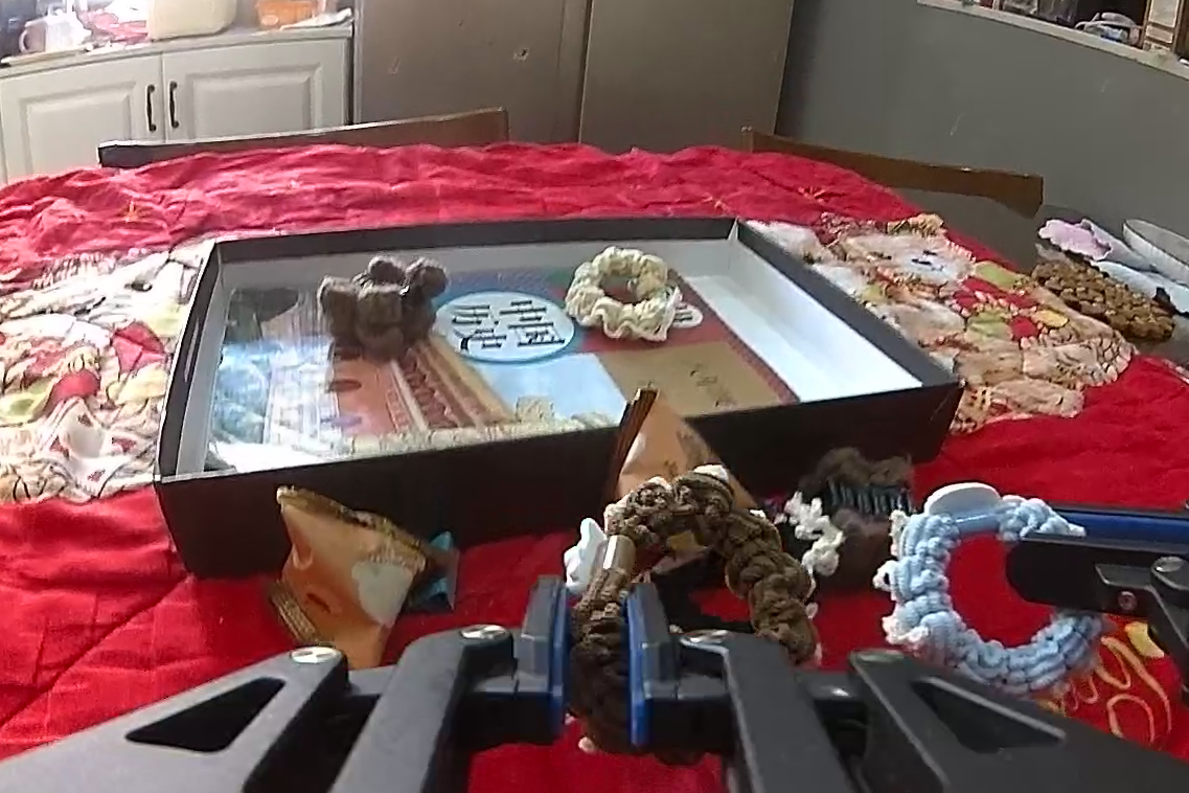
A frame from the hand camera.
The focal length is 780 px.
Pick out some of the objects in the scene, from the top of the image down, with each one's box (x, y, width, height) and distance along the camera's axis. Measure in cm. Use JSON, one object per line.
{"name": "black shallow box", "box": [156, 218, 805, 358], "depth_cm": 29.6}
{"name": "cream scrunchie", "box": [565, 247, 116, 95], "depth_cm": 38.8}
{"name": "dark brown scrunchie", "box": [318, 255, 130, 108], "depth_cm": 33.9}
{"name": "brown snack packet", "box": [605, 389, 150, 119], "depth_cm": 24.6}
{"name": "dark brown scrunchie", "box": [570, 472, 248, 279], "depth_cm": 16.8}
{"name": "brown snack packet", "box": [273, 488, 157, 182], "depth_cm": 20.7}

